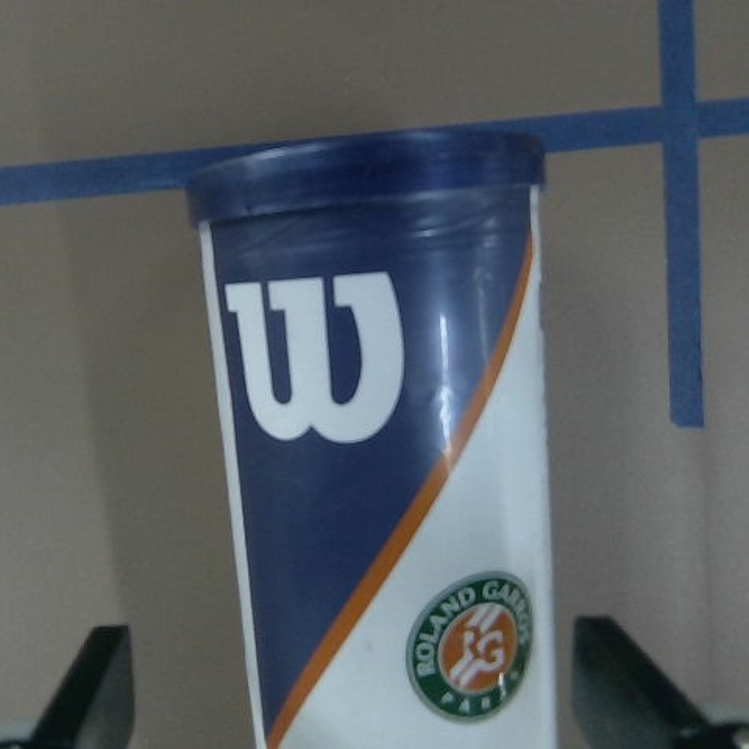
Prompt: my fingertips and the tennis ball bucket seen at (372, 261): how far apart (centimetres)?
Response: 8.4 centimeters

